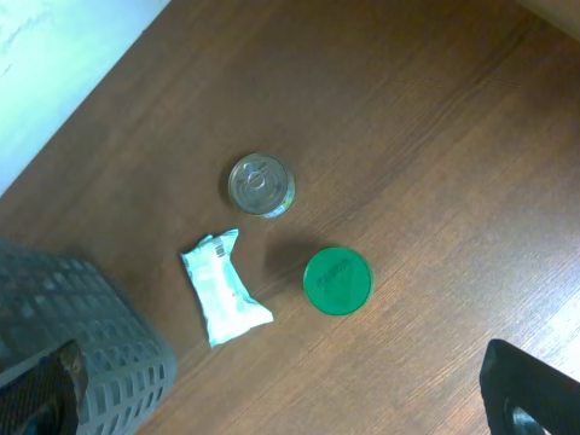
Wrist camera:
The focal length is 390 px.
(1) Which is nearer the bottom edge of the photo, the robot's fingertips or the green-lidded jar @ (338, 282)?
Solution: the robot's fingertips
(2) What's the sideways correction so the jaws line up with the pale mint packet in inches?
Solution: 2.4 left
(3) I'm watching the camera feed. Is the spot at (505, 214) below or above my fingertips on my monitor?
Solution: above
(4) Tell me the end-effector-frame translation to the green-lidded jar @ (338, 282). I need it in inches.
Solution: 2.0 right / 5.6 down / 9.6 forward
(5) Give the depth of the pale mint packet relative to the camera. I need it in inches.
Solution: 17.8
